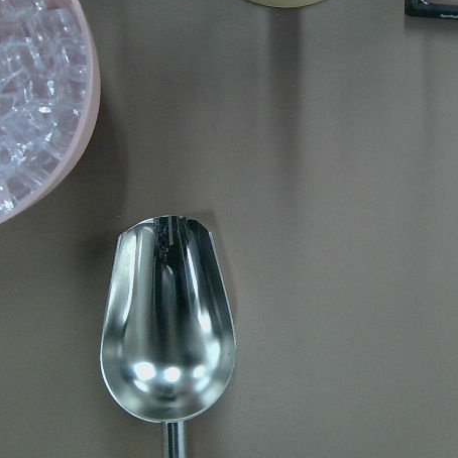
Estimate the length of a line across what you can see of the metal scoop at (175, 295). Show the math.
Actual size ≈ 14.6 cm
Edges: (157, 421), (187, 219)
Apparent size = √((187 - 157)² + (421 - 219)²) = 204 px
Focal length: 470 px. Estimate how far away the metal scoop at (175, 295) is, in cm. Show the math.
Distance = focal length · actual size / apparent size = 470 · 14.6 / 204 = 33.6 cm
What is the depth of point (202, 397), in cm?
33.6
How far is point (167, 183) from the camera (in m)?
0.367
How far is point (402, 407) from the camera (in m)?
0.385
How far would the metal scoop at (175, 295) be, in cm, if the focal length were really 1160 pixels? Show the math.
Distance = focal length · actual size / apparent size = 1160 · 14.6 / 204 = 83.0 cm
